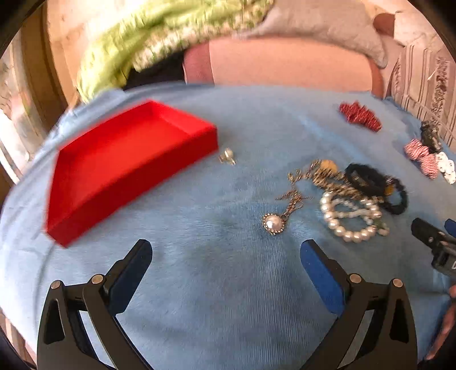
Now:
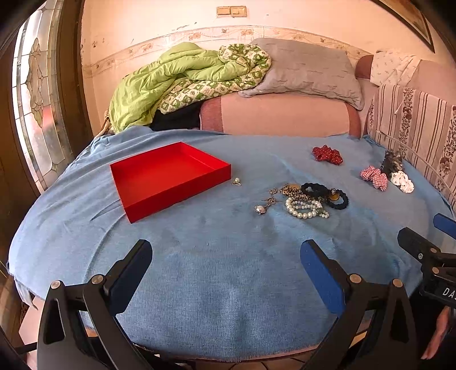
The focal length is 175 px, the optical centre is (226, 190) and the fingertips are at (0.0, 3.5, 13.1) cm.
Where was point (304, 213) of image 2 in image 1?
[355, 231]
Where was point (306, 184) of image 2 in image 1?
[350, 166]
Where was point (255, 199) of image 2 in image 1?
[262, 196]
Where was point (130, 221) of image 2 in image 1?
[62, 245]
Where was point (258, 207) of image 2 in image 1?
[269, 217]
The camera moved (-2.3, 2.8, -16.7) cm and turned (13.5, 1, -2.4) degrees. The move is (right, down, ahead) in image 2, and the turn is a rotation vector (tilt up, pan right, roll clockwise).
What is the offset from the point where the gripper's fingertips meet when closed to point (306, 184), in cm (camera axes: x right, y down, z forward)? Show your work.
Match in image 1: (350, 166)
Lens distortion: too large to triangulate
Depth by eye ≈ 32.7 cm
Right of the camera ≈ 16.1 cm
Down from the camera ≈ -1.2 cm
Offset = (right, down, depth) − fingertips = (16.1, -1.2, 32.7) − (0.0, 3.5, 13.1) = (16.1, -4.7, 19.6) cm
If I closed now, would that point be between the fingertips? no
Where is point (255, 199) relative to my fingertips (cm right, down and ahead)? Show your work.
Match in image 1: (262, 196)
Lens distortion: small
With the camera's turn undone = (262, 196) rotated by (-13.5, -1, 2.4) degrees = (259, 240)
Disparity in y = 240 − 199 = 41 px
Pixels from centre = 240 − 190 = 50 px
Depth = (focal length × move down − pixels from centre × move ahead) / disparity = (175 × 2.8 − 50 × (-16.7)) / 41 = (490 − (-835)) / 41 = 1325 / 41 = 32.3 cm
Right of the camera = (x − centre x) × depth / focal length = (255 − 226) × 32.3 / 175 = 5.4 cm
Down from the camera = (y − centre y) × depth / focal length = (199 − 190) × 32.3 / 175 = 1.7 cm
Offset = (right, down, depth) − fingertips = (5.4, 1.7, 32.3) − (0.0, 3.5, 13.1) = (5.4, -1.8, 19.2) cm
If I closed now, would that point be between the fingertips? no
